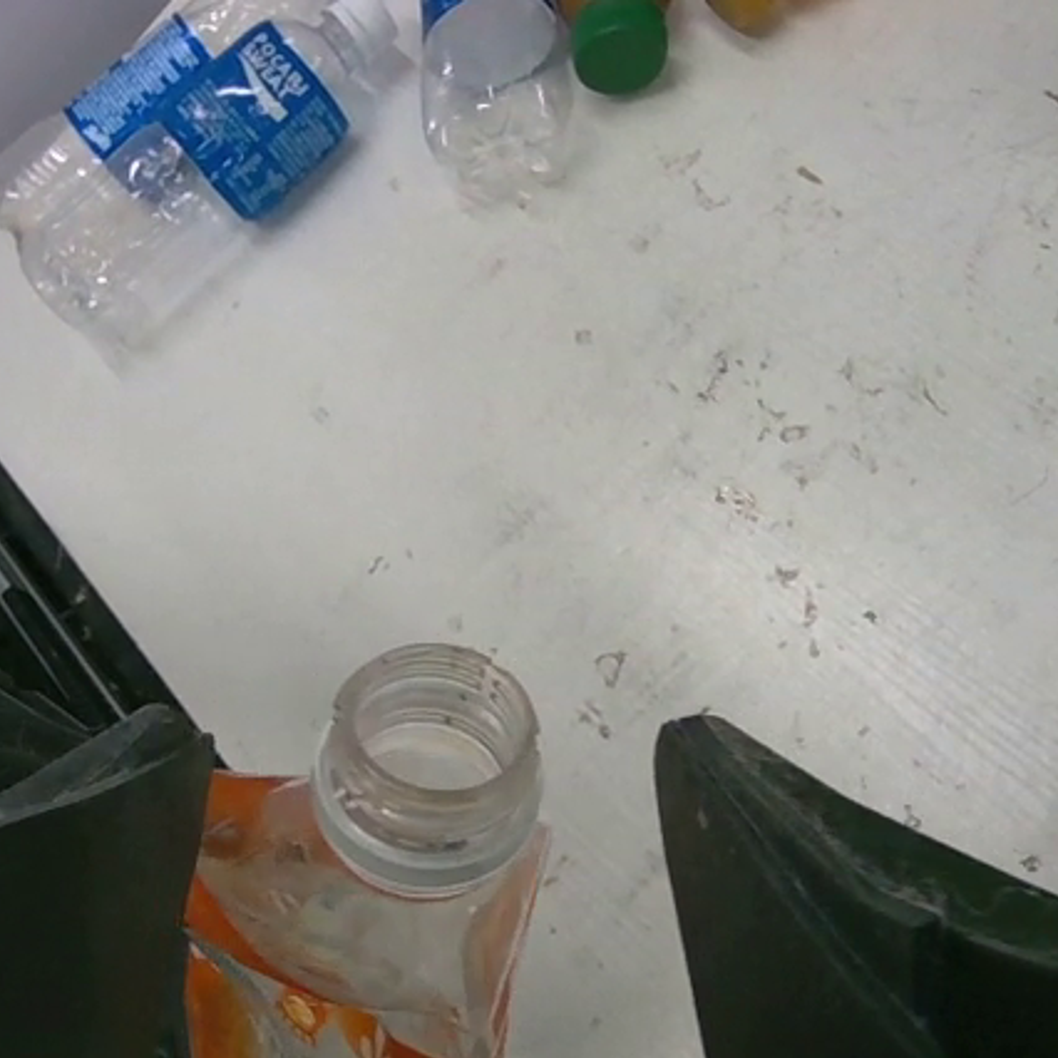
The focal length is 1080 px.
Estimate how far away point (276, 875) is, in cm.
15.6
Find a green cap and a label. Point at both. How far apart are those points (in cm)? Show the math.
Green cap: pixel (607, 73), depth ≈ 46.1 cm
Label: pixel (257, 122), depth ≈ 49.6 cm
Offset across the image ≈ 15.7 cm
Depth offset = 49.6 − 46.1 = 3.5 cm
Total distance = √(offset across the image² + depth offset²) = √(15.7² + 3.5²) = 16.1 cm
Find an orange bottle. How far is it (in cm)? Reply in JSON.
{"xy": [373, 863], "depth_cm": 14.1}
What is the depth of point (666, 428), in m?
0.43
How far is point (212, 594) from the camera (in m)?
0.50
